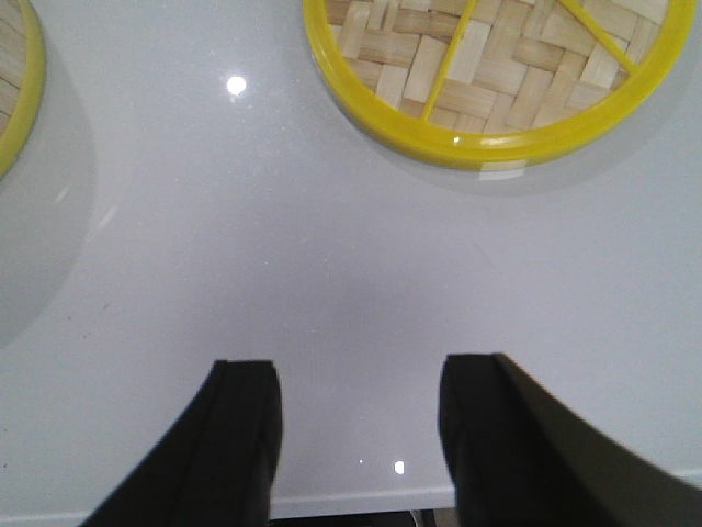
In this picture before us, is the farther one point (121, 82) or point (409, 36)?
point (121, 82)

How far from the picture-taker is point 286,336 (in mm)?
305

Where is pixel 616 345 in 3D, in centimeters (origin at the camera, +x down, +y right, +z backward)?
(4.9, 14.1, -28.4)

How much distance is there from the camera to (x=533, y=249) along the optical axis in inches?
11.76

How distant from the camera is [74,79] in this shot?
1.160 feet

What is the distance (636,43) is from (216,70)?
9.53 inches

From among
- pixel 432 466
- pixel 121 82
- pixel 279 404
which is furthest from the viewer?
pixel 121 82

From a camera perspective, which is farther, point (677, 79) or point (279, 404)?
point (677, 79)

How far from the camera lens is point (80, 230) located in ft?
1.09

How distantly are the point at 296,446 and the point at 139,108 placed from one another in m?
0.23

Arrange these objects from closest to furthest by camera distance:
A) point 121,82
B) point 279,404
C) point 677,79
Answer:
point 279,404, point 677,79, point 121,82

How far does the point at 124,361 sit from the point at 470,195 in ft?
0.72

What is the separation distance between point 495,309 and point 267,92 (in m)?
0.19

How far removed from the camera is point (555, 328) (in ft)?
0.95

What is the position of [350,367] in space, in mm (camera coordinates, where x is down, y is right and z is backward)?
(64, 2, -298)

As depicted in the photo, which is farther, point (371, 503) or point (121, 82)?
point (121, 82)

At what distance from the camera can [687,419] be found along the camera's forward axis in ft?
0.90

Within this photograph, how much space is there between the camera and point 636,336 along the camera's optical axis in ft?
0.93

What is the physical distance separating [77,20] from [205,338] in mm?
232

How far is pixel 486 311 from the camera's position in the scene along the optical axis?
0.29 m

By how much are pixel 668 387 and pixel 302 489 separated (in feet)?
0.64

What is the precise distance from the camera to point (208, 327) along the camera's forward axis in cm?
31.1

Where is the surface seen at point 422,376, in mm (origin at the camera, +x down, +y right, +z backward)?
(68, 41, -292)
